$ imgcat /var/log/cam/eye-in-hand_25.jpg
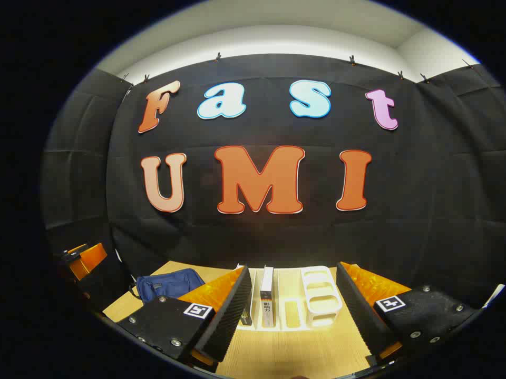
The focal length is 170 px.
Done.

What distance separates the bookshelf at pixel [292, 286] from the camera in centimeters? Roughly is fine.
53cm.
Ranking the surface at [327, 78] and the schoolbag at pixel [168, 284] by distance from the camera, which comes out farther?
The surface at [327, 78].
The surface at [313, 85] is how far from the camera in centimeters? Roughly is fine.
65cm.
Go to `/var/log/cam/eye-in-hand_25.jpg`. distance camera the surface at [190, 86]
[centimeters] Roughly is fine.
69cm.
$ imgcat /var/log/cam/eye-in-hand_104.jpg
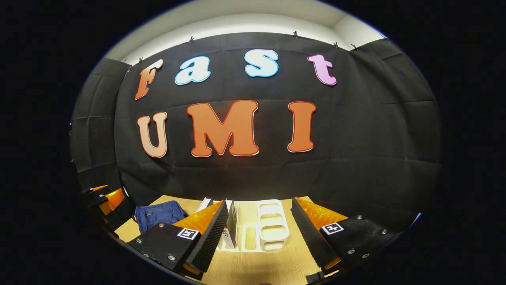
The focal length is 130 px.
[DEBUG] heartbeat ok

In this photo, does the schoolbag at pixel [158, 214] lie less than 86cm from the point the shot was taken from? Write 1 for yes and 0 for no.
1
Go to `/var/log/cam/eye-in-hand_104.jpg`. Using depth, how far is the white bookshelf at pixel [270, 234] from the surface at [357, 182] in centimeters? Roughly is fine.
87cm.
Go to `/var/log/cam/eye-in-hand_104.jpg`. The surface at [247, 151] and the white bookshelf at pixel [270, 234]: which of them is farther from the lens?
The surface at [247, 151].
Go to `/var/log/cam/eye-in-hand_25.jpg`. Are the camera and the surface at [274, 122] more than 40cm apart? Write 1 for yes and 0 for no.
1
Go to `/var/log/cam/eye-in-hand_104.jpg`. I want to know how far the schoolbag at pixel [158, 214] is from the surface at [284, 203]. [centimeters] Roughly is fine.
75cm.
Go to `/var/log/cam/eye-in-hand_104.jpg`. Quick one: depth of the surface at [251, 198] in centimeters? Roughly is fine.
74cm.
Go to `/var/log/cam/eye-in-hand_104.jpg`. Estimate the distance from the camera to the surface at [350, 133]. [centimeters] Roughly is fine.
68cm.
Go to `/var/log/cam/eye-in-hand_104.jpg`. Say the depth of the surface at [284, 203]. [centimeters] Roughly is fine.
71cm.
